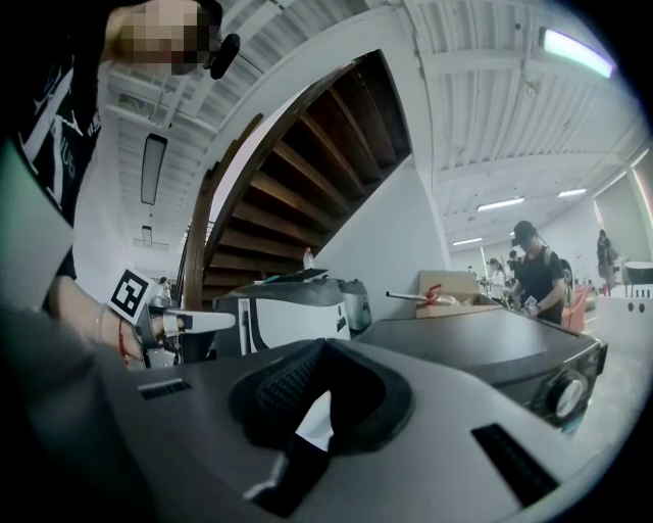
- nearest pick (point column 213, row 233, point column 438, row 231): point column 213, row 233
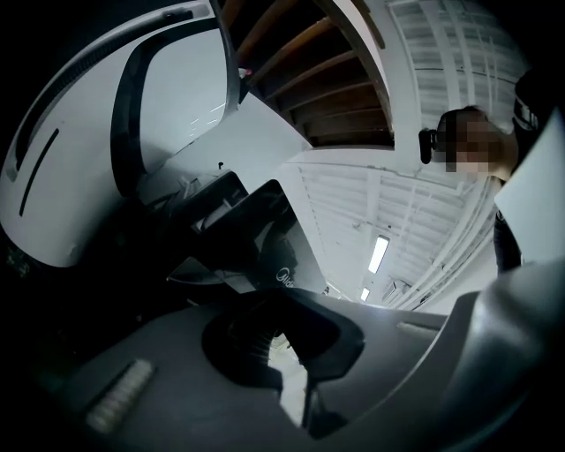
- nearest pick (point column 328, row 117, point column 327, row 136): point column 328, row 117
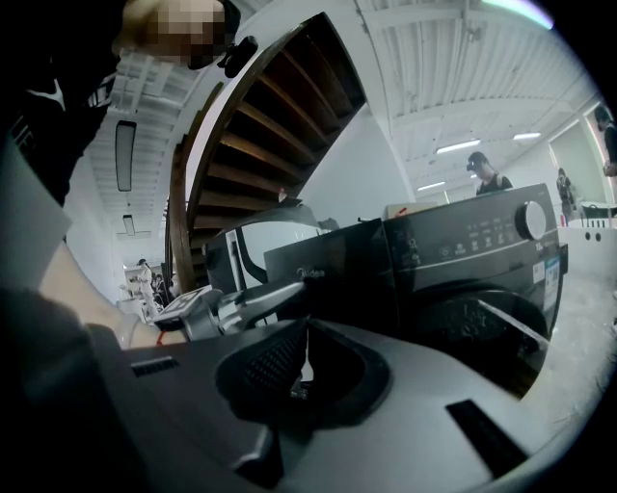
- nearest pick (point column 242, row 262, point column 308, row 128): point column 242, row 262
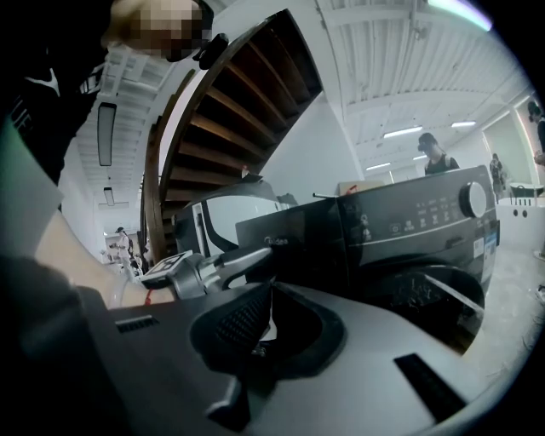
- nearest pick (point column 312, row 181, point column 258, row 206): point column 258, row 206
